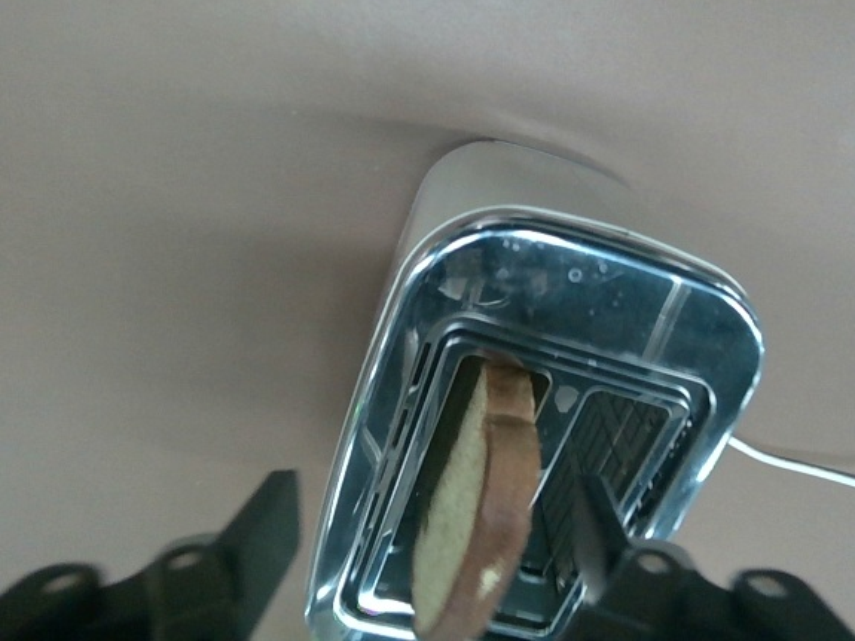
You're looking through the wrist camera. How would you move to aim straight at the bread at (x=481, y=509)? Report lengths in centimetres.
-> Right: 1.1 cm / down: 1.0 cm.
